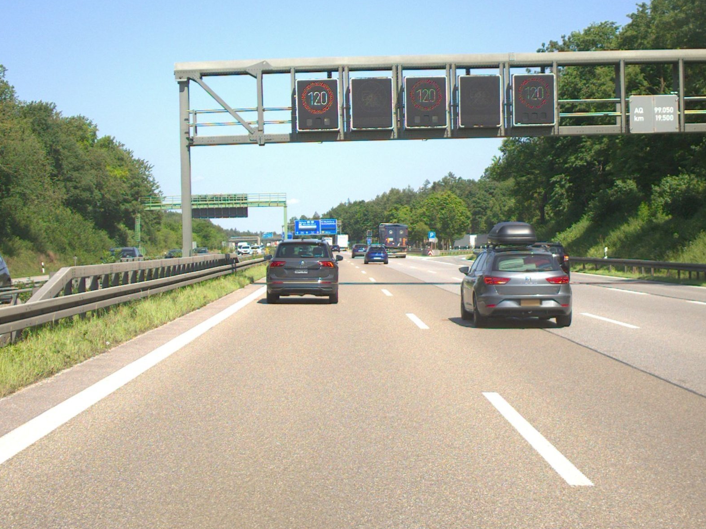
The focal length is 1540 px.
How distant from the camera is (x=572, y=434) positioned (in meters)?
12.1

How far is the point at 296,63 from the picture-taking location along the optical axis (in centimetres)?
5453

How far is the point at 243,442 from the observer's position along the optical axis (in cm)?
1164

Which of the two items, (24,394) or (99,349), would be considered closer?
(24,394)

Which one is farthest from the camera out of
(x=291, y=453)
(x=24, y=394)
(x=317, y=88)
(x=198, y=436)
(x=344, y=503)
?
(x=317, y=88)

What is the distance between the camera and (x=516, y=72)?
2118 inches

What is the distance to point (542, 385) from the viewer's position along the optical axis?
16.2 m

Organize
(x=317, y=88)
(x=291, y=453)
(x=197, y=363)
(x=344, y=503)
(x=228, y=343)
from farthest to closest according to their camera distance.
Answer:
(x=317, y=88) > (x=228, y=343) > (x=197, y=363) > (x=291, y=453) > (x=344, y=503)

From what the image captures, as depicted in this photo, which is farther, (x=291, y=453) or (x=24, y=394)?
(x=24, y=394)

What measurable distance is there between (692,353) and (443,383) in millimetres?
5419

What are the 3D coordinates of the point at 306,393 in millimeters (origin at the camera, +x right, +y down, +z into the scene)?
(-460, 1285, 15343)

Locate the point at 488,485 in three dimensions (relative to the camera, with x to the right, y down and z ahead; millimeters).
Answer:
(847, 1377, 9630)

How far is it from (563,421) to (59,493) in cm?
520

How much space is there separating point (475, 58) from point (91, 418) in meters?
42.9

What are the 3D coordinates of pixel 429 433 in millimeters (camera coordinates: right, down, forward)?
(603, 1330, 12175)

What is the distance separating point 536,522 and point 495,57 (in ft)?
155

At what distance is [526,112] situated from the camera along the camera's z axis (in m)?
53.6

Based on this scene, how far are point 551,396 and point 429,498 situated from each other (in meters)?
6.04

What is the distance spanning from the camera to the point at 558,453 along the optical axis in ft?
36.3

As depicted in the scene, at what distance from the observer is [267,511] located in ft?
28.3

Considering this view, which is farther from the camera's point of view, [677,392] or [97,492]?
[677,392]

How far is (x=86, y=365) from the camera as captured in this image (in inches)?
729

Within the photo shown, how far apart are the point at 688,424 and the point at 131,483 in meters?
5.25
